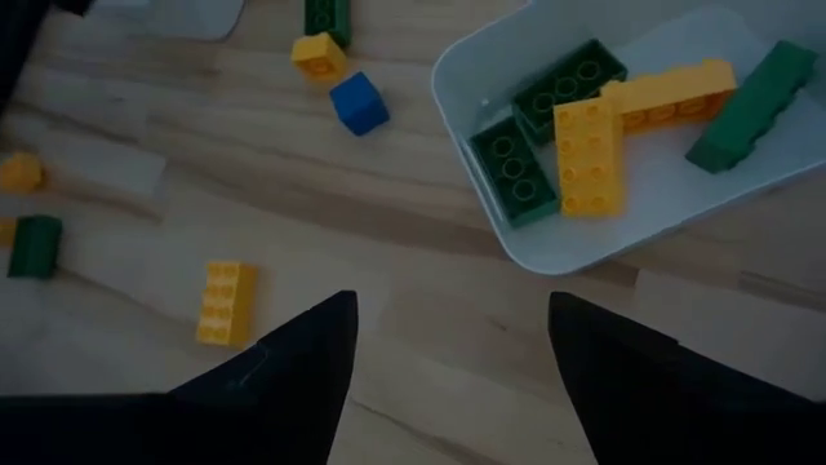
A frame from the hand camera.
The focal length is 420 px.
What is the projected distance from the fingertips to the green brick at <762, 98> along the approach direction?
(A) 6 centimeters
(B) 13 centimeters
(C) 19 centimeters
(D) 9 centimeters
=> (B) 13 centimeters
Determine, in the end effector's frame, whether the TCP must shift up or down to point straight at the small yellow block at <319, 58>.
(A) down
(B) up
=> (B) up
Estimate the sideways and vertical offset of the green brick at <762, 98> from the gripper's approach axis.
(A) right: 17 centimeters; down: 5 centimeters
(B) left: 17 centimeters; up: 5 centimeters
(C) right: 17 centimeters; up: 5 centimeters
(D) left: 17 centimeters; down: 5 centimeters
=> (C) right: 17 centimeters; up: 5 centimeters
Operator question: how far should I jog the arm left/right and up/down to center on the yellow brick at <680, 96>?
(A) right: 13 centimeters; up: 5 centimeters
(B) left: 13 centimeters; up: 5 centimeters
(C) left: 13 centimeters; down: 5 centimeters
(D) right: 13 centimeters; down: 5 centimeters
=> (A) right: 13 centimeters; up: 5 centimeters
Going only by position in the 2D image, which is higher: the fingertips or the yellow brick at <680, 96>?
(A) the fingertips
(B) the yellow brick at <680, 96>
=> (B) the yellow brick at <680, 96>
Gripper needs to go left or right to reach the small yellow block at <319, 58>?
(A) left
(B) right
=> (A) left
